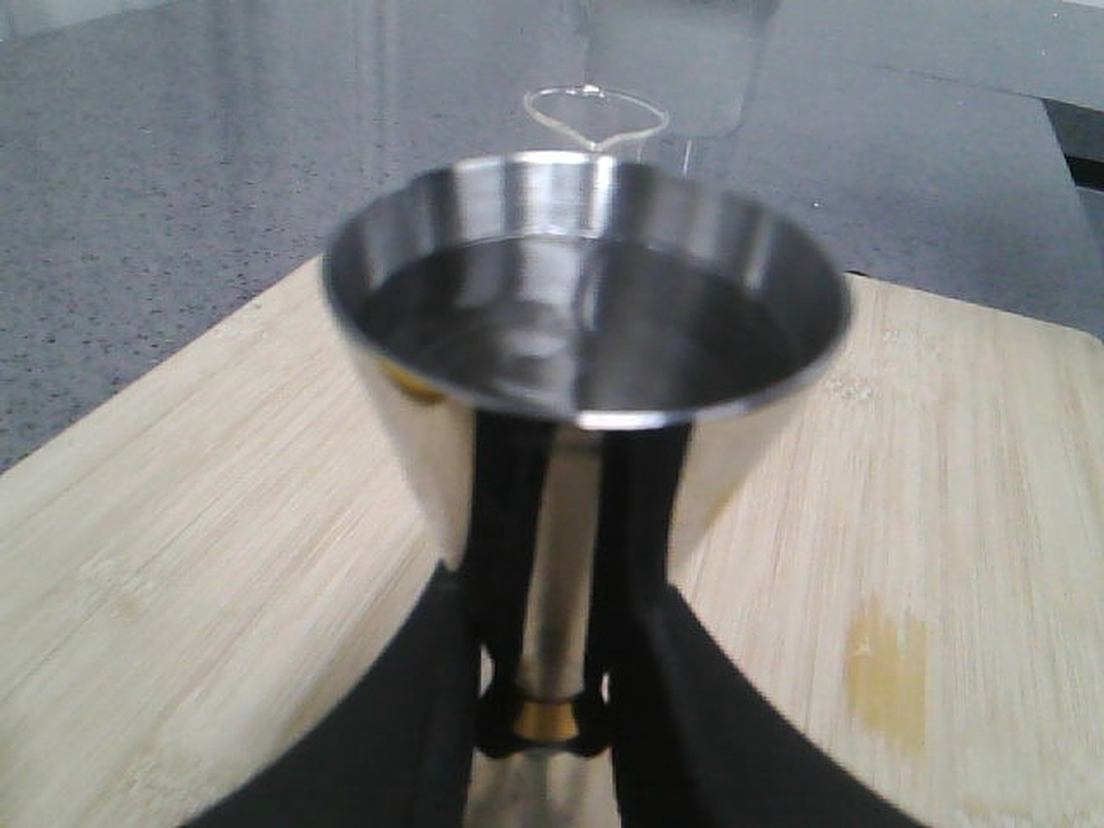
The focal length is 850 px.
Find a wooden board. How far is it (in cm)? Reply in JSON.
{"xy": [216, 552], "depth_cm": 19.2}
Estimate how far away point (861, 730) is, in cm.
17.4
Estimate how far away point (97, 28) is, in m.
0.557
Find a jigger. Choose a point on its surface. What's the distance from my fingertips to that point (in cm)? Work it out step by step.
Where the fingertips would meet: pixel (550, 621), depth ≈ 11.6 cm
Jigger: pixel (583, 335), depth ≈ 10.7 cm
Forward = object depth - fingertip depth = 10.7 - 11.6 = -0.9 cm
Right of the fingertips ≈ 0.4 cm
Down from the fingertips ≈ -3.9 cm
Straight-line distance = √(forward² + right² + down²) = √((-0.9)² + 0.4² + (-3.9)²) = 4.0 cm
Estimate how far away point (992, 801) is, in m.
0.165
